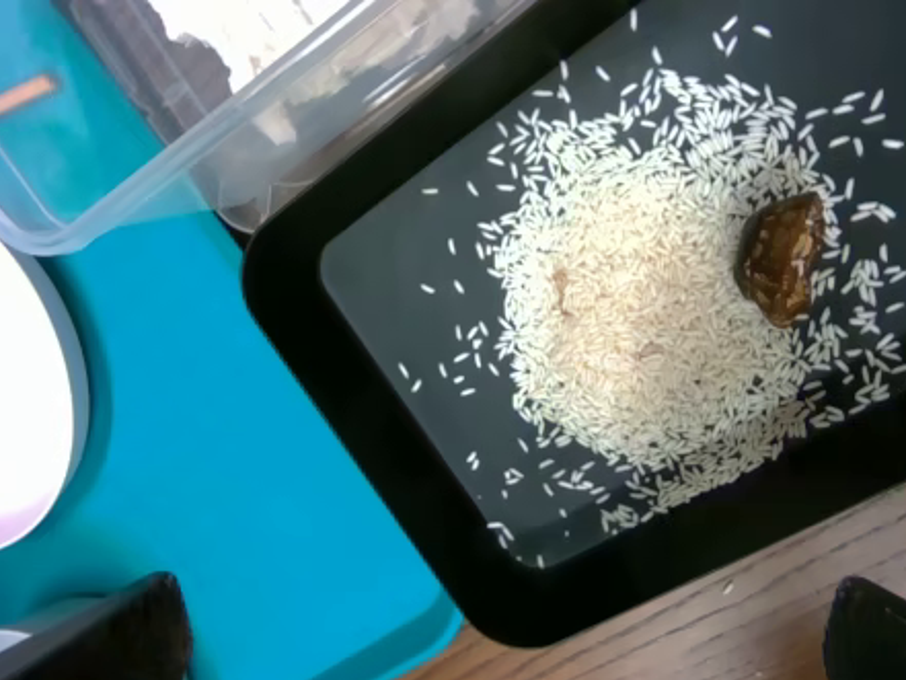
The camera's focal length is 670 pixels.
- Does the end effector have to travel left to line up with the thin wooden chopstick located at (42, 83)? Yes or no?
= yes
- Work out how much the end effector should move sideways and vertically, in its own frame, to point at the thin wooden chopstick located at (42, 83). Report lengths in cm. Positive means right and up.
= (-15.8, 6.6)
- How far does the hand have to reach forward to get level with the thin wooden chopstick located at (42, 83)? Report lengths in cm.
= 17.1
